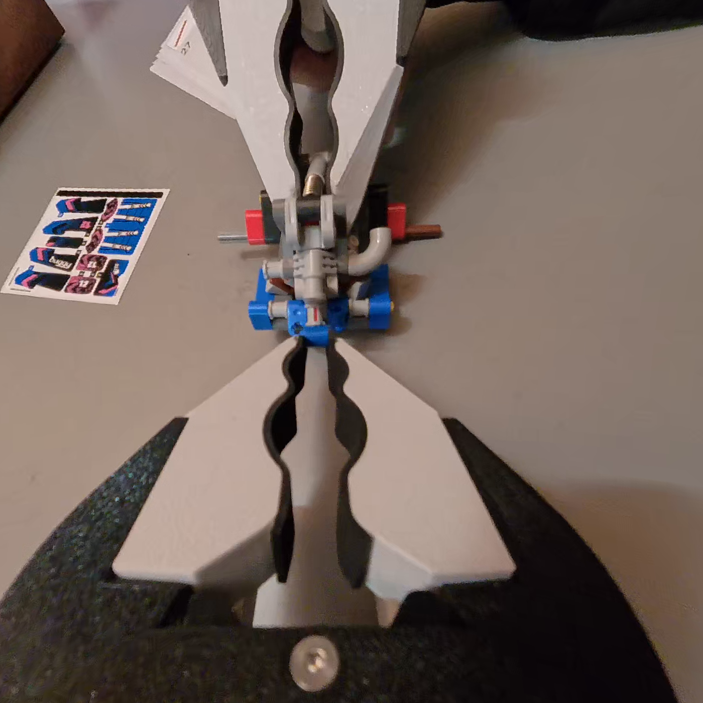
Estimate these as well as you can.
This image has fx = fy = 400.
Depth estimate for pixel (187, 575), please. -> About 2.3 in.
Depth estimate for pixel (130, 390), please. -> About 7.2 in.
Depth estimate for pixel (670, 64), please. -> About 8.7 in.
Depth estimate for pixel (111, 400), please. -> About 7.1 in.
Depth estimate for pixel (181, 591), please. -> About 2.2 in.
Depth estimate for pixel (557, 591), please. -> About 2.4 in.
